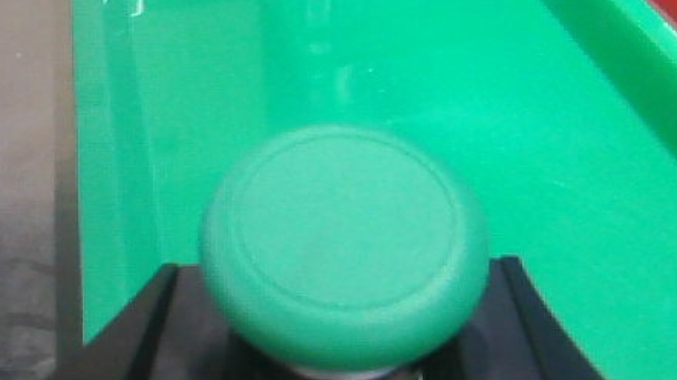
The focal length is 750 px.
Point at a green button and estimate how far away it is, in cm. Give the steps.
Position in the image: (345, 253)
Endpoints: (201, 248), (486, 248)
Apparent span = 486 − 201 = 285 px
Real span ≈ 3.3 cm
Depth = focal length × real span / apparent span = 750 × 3.3 / 285 = 8.7 cm
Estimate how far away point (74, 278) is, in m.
0.27
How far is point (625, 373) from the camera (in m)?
0.25
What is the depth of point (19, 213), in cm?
28.7
